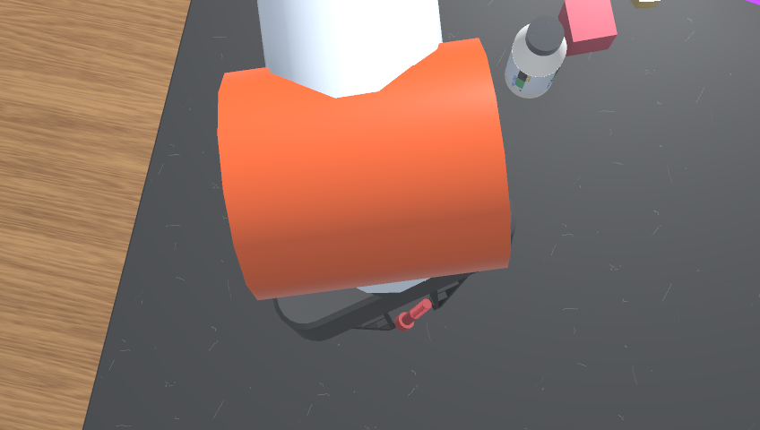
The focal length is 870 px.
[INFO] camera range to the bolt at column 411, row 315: 60.9 centimeters
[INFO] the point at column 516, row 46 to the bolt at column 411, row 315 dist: 26.8 centimeters
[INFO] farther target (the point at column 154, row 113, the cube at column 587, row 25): The point at column 154, row 113
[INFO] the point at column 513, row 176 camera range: 81.0 centimeters
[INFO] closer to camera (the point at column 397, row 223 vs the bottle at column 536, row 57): The point at column 397, row 223
